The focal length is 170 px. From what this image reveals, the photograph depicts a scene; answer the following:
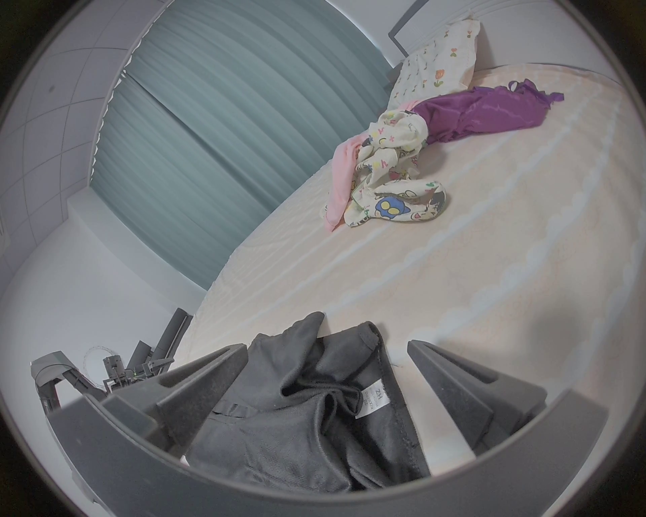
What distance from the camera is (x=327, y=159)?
1.363m

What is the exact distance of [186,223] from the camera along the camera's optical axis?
1.633 meters

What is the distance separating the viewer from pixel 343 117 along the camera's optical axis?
1167 millimetres

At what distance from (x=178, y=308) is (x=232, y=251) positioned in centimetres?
112.3

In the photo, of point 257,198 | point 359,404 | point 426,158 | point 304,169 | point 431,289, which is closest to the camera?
point 359,404

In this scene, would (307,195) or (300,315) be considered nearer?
(300,315)

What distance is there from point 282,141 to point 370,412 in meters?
1.626

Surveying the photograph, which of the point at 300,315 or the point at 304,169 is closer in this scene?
the point at 300,315

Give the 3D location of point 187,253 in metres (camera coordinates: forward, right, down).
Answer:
(1.872, -1.706, -0.061)

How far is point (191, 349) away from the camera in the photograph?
544 mm

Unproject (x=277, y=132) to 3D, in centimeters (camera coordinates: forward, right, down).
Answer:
(120.9, -36.6, -103.2)

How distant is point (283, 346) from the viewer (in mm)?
179

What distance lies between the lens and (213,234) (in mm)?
1758

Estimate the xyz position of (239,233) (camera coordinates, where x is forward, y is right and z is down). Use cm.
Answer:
(176.2, -89.6, -27.6)

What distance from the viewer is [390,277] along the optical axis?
0.171m

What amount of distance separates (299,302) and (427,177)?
0.901 feet

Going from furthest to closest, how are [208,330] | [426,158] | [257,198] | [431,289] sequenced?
[257,198] → [208,330] → [426,158] → [431,289]

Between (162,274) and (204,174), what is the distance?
1.524m

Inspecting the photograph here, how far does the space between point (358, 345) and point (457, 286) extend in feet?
0.303

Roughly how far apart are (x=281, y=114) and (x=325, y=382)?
1.631 metres

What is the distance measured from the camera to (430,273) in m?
0.141

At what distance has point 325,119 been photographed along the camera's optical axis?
46.14 inches
